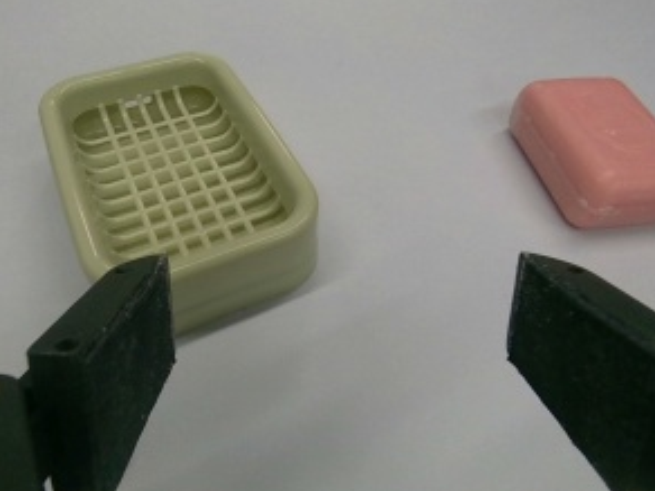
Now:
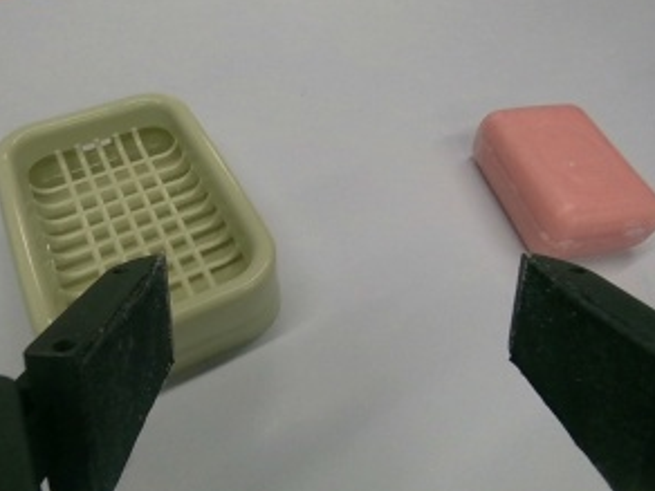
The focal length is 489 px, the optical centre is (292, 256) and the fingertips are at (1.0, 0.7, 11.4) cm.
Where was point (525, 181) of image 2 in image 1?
[564, 148]
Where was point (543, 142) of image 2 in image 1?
[583, 111]
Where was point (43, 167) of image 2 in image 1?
[87, 120]
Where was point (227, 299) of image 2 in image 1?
[265, 245]
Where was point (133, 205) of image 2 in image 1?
[175, 159]
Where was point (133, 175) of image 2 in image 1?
[174, 132]
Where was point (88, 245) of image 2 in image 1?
[132, 195]
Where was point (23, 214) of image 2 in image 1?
[71, 162]
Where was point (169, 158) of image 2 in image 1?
[210, 116]
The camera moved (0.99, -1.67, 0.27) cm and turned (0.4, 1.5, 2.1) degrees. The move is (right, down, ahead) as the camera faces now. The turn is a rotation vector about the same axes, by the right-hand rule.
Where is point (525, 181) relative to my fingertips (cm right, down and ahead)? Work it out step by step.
In image 1: (564, 148)
Lens distortion: small
With the camera's turn undone = (564, 148) rotated by (-0.4, -1.5, -2.1) degrees = (543, 144)
Shift in y = 144 - 181 = -37 px
Pixels from centre = 144 - 256 = -112 px
Depth = (focal length * move down - pixels from centre * move ahead) / shift = (489 * (-1.67) - (-112) * 0.27) / (-37) = (-816.63 - (-30.24)) / (-37) = -786.39 / (-37) = 21.3 cm
Right of the camera = (x - centre x) * depth / focal length = (525 - 292) * 21.3 / 489 = 10.1 cm
Down from the camera = (y - centre y) * depth / focal length = (181 - 256) * 21.3 / 489 = -3.3 cm
From the fingertips = (right, down, depth) - fingertips = (10.1, -3.3, 21.3) - (1.0, 0.7, 11.4) = (9.1, -4.0, 9.9) cm
Would closing now pinch that exact spot? no
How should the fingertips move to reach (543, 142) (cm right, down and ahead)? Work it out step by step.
In image 1: (583, 111)
Lens distortion: small
With the camera's turn undone = (583, 111) rotated by (-0.4, -1.5, -2.1) degrees = (560, 107)
Shift in y = 107 - 142 = -35 px
Pixels from centre = 107 - 256 = -149 px
Depth = (focal length * move down - pixels from centre * move ahead) / shift = (489 * (-1.67) - (-149) * 0.27) / (-35) = (-816.63 - (-40.23)) / (-35) = -776.4 / (-35) = 22.2 cm
Right of the camera = (x - centre x) * depth / focal length = (543 - 292) * 22.2 / 489 = 11.4 cm
Down from the camera = (y - centre y) * depth / focal length = (142 - 256) * 22.2 / 489 = -5.2 cm
From the fingertips = (right, down, depth) - fingertips = (11.4, -5.2, 22.2) - (1.0, 0.7, 11.4) = (10.4, -5.9, 10.8) cm
Would closing now pinch that exact spot? no
